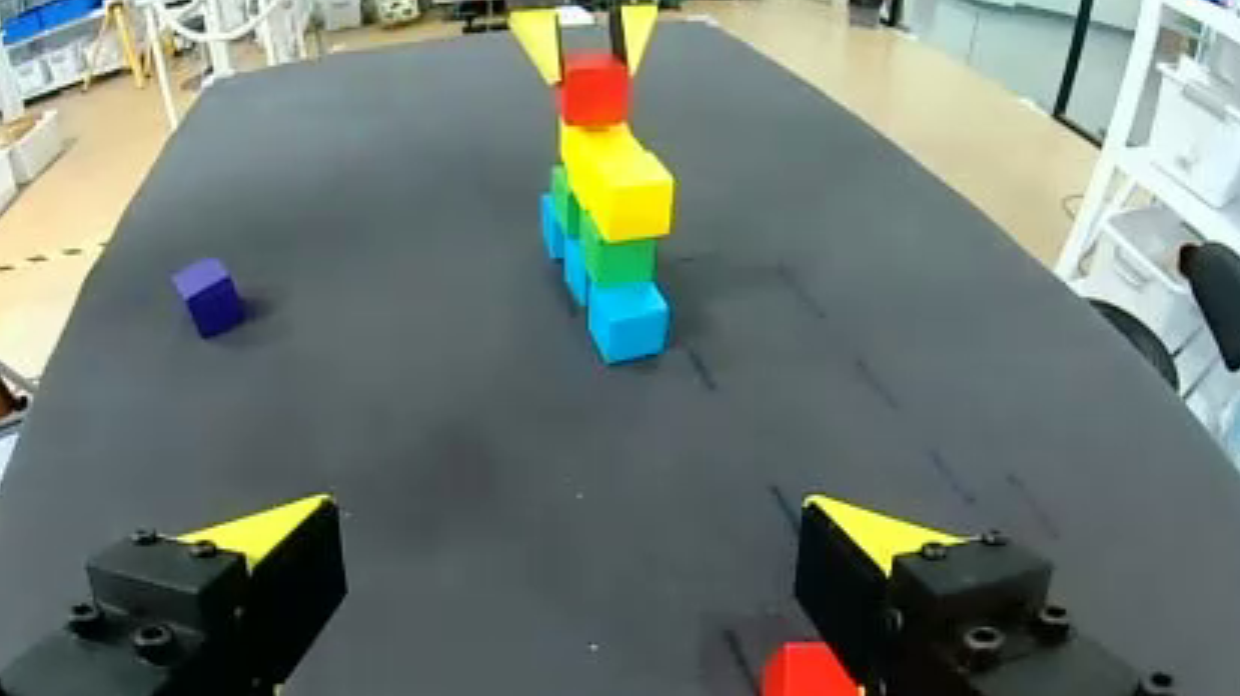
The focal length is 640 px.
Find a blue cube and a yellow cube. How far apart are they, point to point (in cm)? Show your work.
Blue cube: at (623, 313), depth ≈ 29.6 cm
Yellow cube: at (623, 187), depth ≈ 27.1 cm
Gap across the image ≈ 5.5 cm
Depth gap = 29.6 - 27.1 = 2.5 cm
Total distance = √(gap across the image² + depth gap²) = √(5.5² + 2.5²) = 6.0 cm
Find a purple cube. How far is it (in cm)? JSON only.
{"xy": [208, 292], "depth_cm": 30.4}
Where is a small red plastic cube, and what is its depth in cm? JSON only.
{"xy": [595, 82], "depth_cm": 29.5}
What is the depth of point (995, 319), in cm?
33.6
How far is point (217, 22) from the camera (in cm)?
233.6
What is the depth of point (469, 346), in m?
0.316
